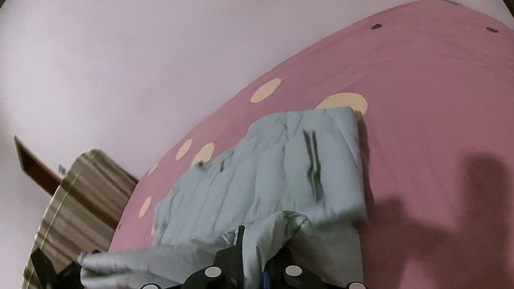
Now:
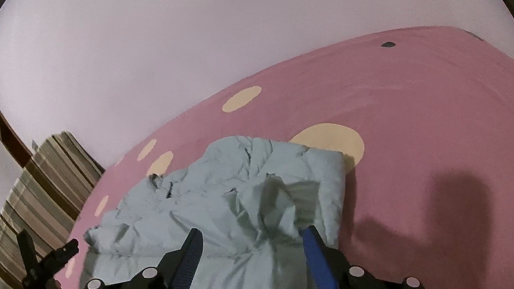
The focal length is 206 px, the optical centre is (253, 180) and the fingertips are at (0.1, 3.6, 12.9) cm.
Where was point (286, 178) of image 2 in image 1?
[317, 128]
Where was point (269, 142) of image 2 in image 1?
[299, 112]
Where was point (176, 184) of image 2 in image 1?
[227, 160]
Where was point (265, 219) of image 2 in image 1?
[313, 157]
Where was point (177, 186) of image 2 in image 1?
[229, 161]
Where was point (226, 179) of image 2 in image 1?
[272, 144]
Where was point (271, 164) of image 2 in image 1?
[305, 123]
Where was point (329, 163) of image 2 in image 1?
[344, 113]
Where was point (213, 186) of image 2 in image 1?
[261, 151]
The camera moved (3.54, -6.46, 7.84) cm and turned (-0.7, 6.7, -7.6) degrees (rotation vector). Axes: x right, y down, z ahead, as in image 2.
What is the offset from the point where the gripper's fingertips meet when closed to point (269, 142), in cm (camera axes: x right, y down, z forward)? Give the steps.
Match in image 1: (299, 112)
Lens distortion: too large to triangulate
Depth ≈ 27.4 cm
Right of the camera ≈ 2.2 cm
Down from the camera ≈ -5.2 cm
From the fingertips = (right, down, depth) − fingertips = (2.2, -5.2, 27.4) − (0.1, 3.6, 12.9) = (2.1, -8.8, 14.5) cm
Is that point where the fingertips would close? no
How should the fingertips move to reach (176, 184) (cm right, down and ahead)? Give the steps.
Match in image 1: (227, 160)
Lens distortion: small
Without the rotation = (227, 160) rotated by (0.7, -6.7, 7.6) degrees = (205, 152)
Parallax in y = 152 − 184 = -32 px
Pixels from centre = 152 − 180 = -28 px
Depth = (focal length × move down − pixels from centre × move ahead) ÷ parallax = (206 × (-6.46) − (-28) × 7.84) ÷ (-32) = (-1330.76 − (-219.52)) ÷ (-32) = -1111.24 ÷ (-32) = 34.7 cm
Right of the camera ≈ -13.6 cm
Down from the camera ≈ 0.6 cm
From the fingertips = (right, down, depth) − fingertips = (-13.6, 0.6, 34.7) − (0.1, 3.6, 12.9) = (-13.7, -3.0, 21.8) cm
Is that point where the fingertips would close? no
